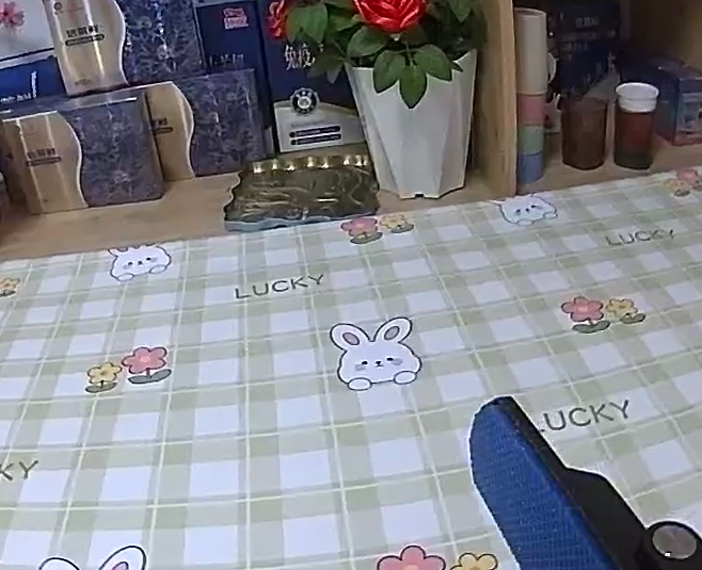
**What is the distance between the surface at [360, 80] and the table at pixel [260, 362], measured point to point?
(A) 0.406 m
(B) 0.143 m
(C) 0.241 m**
A

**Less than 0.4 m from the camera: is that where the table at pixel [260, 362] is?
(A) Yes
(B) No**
B

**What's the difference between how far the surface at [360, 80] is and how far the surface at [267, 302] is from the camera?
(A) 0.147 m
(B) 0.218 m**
A

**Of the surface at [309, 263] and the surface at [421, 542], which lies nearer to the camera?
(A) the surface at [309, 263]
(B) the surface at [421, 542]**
B

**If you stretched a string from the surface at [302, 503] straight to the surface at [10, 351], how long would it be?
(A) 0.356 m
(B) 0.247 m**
A

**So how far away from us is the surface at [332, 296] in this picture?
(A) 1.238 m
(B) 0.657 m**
B

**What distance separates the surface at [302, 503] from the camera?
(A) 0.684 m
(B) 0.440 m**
B

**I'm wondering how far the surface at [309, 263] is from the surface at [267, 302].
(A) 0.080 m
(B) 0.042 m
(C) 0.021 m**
A

